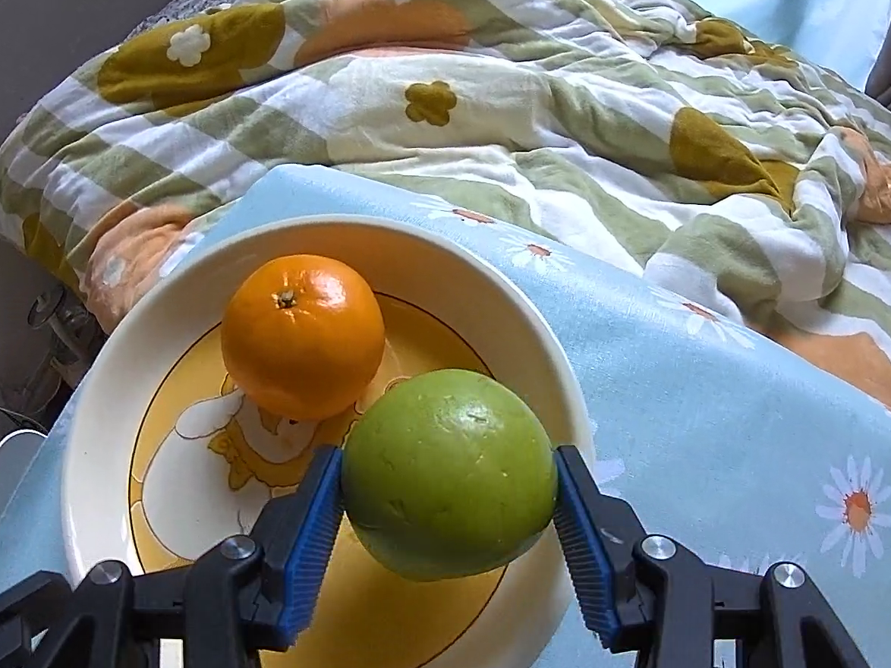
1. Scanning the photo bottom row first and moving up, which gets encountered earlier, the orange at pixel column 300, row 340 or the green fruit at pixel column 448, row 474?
the green fruit
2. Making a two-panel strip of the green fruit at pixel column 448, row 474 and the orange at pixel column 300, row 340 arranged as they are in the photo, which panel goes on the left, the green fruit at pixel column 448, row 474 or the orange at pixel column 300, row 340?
the orange
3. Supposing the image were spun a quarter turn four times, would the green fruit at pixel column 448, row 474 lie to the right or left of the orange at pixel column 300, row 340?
right
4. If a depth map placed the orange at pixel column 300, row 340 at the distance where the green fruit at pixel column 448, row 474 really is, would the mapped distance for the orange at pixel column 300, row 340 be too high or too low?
too low
